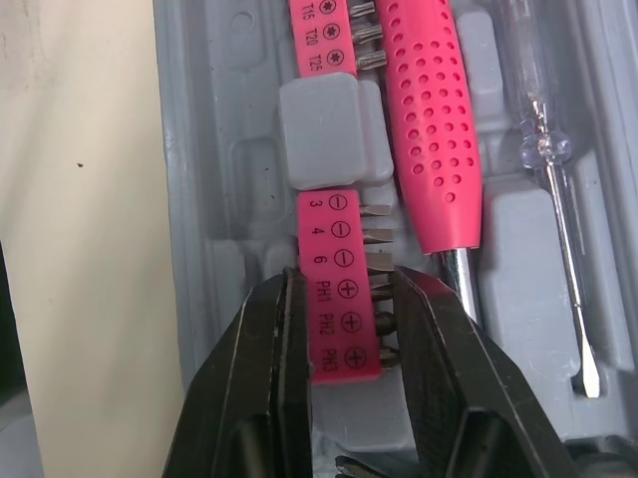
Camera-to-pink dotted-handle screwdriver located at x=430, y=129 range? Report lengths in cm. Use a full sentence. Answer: The z-distance from the camera to the pink dotted-handle screwdriver located at x=430, y=129 is 10.0cm.
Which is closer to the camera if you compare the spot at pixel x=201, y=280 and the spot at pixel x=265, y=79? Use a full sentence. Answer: Of the spot at pixel x=201, y=280 and the spot at pixel x=265, y=79, the camera is closer to the spot at pixel x=201, y=280.
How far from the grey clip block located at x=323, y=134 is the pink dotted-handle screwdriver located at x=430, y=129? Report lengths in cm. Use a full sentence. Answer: A string stretched from the pink dotted-handle screwdriver located at x=430, y=129 to the grey clip block located at x=323, y=134 would measure 2.7cm.
